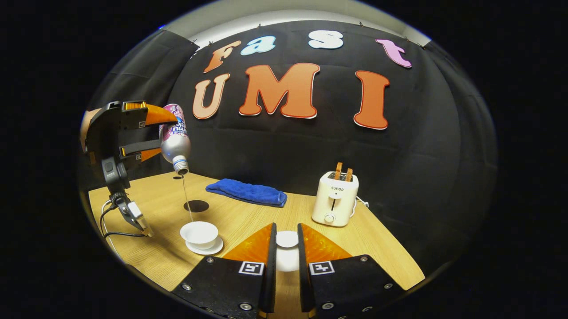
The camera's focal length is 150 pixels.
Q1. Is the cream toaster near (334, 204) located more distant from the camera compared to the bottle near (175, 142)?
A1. Yes.

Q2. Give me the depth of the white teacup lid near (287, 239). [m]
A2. Estimated at 0.112 metres.

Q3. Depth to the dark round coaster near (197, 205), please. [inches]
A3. Roughly 17.9 inches from the viewpoint.

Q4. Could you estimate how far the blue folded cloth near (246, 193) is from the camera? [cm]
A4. The depth is 60.3 centimetres.

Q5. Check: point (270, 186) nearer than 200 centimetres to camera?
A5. Yes.

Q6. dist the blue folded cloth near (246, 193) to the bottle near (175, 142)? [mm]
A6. Around 446 millimetres, point to point.

